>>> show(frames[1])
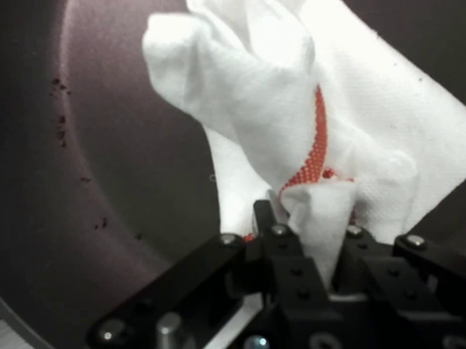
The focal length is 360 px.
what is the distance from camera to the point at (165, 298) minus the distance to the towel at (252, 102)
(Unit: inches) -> -2.0 inches
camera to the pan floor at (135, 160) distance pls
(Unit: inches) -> 7.3 inches
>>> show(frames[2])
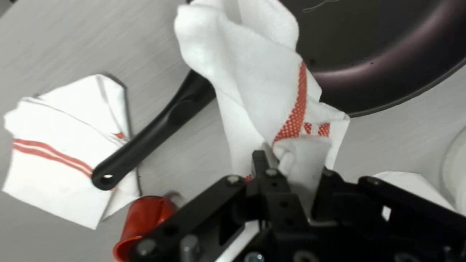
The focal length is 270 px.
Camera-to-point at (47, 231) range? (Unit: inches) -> 18.9 inches
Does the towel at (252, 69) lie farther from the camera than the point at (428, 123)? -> no
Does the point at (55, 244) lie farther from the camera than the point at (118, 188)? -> yes
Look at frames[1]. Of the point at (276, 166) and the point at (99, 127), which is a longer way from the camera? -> the point at (99, 127)
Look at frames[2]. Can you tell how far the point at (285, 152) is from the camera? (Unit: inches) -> 5.4 inches
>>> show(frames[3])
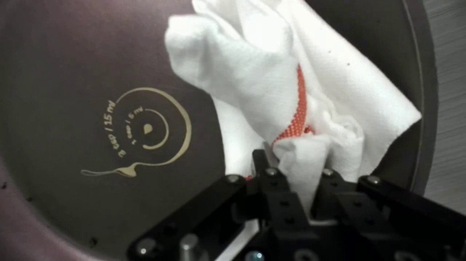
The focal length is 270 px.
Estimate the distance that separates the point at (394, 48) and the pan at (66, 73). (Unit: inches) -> 7.9 inches
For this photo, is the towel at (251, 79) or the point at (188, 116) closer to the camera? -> the towel at (251, 79)
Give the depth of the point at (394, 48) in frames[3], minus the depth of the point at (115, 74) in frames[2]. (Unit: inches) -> -6.7 inches
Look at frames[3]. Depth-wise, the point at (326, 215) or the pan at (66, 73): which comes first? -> the point at (326, 215)
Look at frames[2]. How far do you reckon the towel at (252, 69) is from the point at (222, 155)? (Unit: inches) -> 10.3 inches
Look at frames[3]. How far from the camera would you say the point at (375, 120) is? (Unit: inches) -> 5.5 inches
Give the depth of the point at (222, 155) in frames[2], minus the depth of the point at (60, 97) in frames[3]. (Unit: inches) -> 8.4 inches
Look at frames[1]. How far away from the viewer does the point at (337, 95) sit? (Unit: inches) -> 6.0 inches
